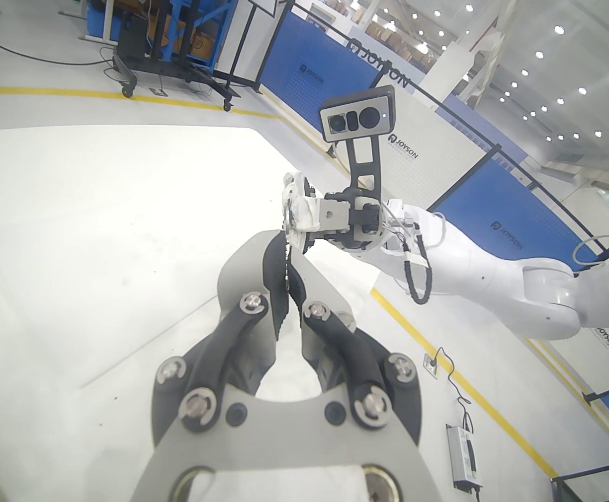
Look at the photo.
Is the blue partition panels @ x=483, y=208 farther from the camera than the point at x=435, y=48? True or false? false
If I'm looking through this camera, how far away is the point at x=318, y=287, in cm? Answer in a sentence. The point at x=318, y=287 sits 10.1 cm from the camera.
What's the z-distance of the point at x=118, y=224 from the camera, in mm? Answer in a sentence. Relative to the camera, the point at x=118, y=224 sits at a depth of 309 mm.
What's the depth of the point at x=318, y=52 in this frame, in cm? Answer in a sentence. Looking through the camera, the point at x=318, y=52 is about 283.6 cm away.
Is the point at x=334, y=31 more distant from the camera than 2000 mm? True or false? true
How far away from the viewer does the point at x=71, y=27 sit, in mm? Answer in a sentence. Relative to the camera, the point at x=71, y=27 sits at a depth of 1942 mm.
